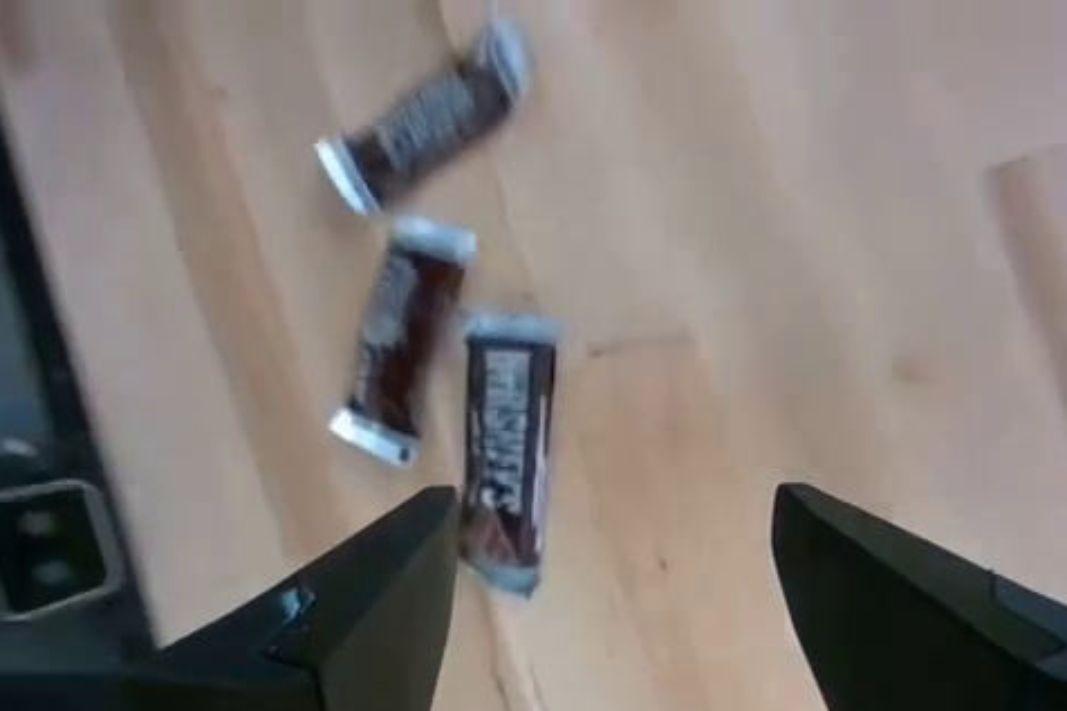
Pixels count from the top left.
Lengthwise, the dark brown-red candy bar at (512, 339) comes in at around 3.6 inches.
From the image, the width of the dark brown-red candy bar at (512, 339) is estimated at 1.1 inches.
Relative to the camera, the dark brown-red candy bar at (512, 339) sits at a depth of 9.0 inches.
